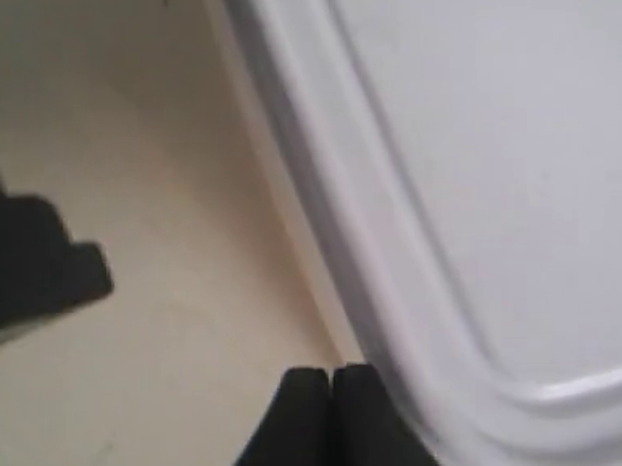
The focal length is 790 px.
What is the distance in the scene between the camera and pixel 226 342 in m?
0.18

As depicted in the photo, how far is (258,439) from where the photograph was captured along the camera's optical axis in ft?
0.31

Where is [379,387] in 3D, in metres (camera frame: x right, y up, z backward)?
(0.009, -0.021, -0.109)

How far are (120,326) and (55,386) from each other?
0.059 feet

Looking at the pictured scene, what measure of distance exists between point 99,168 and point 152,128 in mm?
16

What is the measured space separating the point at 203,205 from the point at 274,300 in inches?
1.11

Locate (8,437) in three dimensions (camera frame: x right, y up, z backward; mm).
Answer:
(-63, -42, -169)

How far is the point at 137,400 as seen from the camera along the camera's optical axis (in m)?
0.17

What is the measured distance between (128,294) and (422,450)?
0.341ft

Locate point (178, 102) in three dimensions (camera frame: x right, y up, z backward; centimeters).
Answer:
(-3.3, 3.2, -19.4)

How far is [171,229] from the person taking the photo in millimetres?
186

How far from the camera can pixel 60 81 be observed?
0.19 m

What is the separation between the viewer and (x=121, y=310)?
0.588 feet

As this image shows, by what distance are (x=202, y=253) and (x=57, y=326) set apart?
3.5cm

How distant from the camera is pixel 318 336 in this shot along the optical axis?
0.602 feet

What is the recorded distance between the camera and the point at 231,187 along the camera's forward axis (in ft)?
0.62

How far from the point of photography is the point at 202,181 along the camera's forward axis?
189 mm
